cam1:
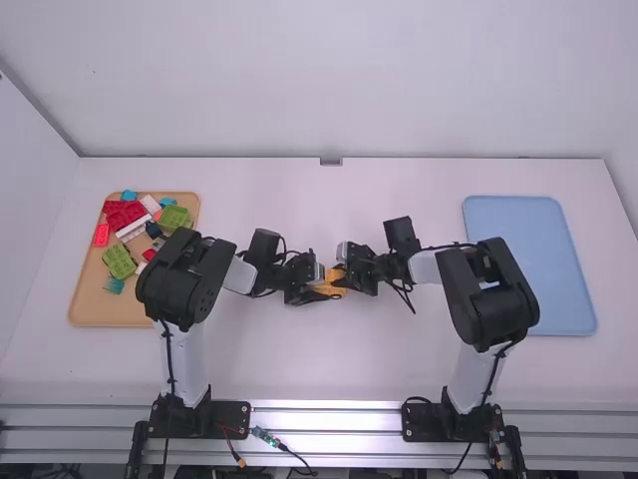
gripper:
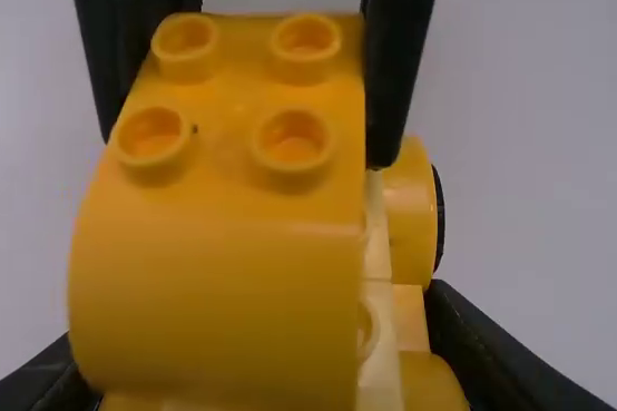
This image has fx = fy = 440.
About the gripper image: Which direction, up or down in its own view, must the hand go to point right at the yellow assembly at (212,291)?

For pointing at the yellow assembly at (212,291), the required shift in the wrist image is up.

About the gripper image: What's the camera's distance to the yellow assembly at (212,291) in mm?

Looking through the camera, the yellow assembly at (212,291) is about 46 mm away.

